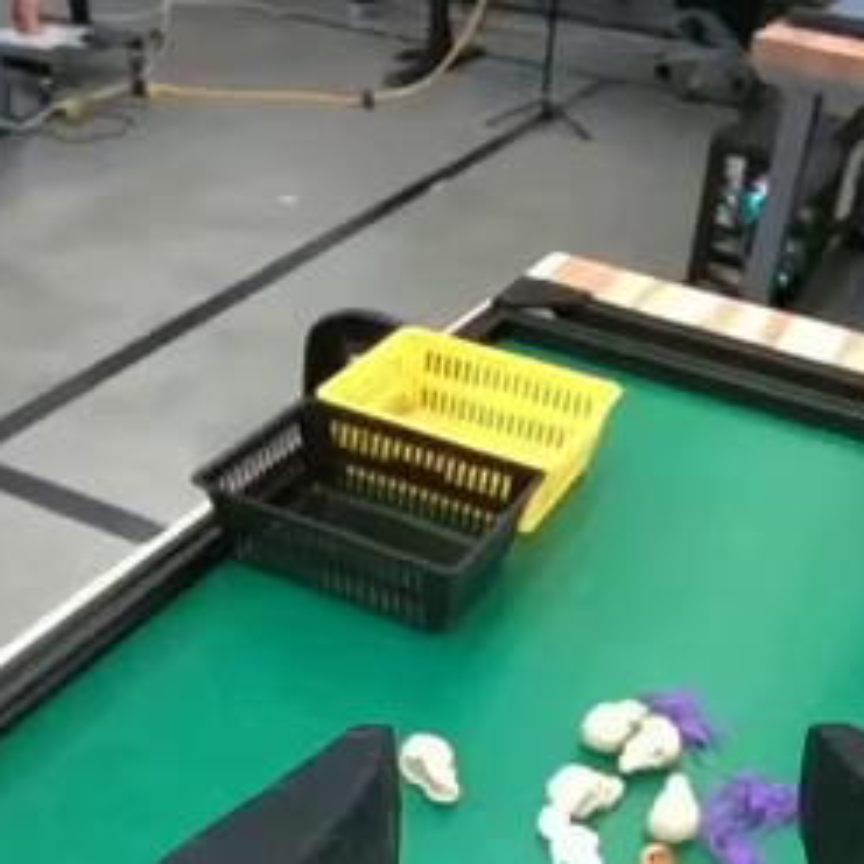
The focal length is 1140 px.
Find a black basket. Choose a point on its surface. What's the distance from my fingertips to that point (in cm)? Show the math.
Where the fingertips would meet: pixel (602, 780), depth: about 11.0 cm
Black basket: pixel (383, 508), depth: about 63.6 cm
Ahead = object depth - fingertip depth = 63.6 - 11.0 = 52.6 cm
Right of the fingertips: about -7.4 cm
Down from the fingertips: about -6.0 cm
Total distance = sqrt(ahead^2 + right^2 + down^2) = sqrt(52.6^2 + (-7.4)^2 + (-6.0)^2) = 53.5 cm
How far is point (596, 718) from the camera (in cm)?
50.7
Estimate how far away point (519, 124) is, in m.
3.880
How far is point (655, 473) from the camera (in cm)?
70.2
